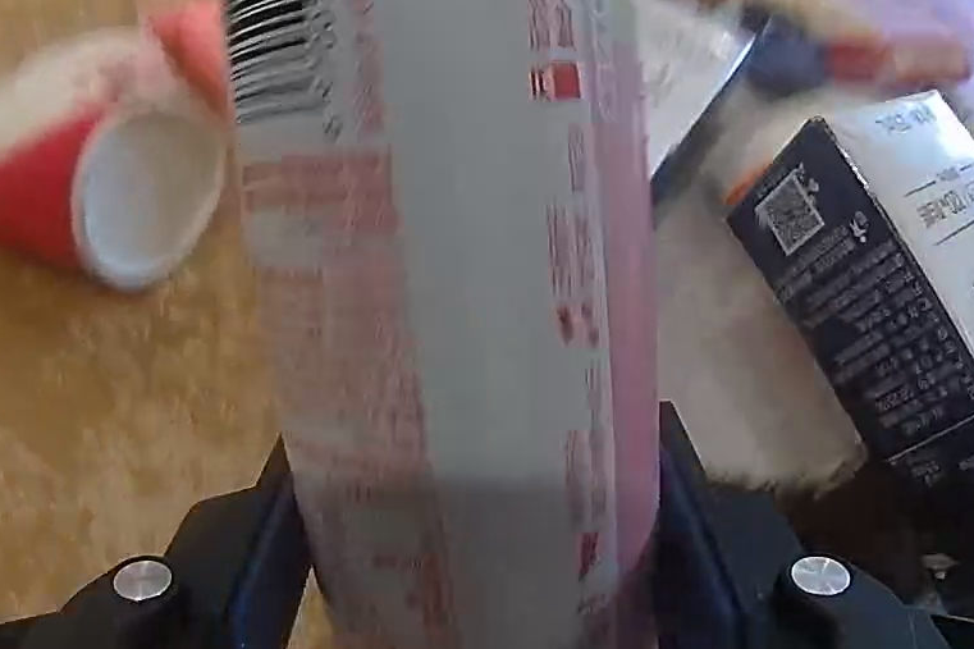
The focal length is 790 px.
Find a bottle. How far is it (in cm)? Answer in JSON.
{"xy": [449, 284], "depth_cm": 8.1}
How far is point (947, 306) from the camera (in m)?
0.13
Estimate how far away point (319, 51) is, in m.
0.08
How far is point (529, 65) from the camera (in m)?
0.08
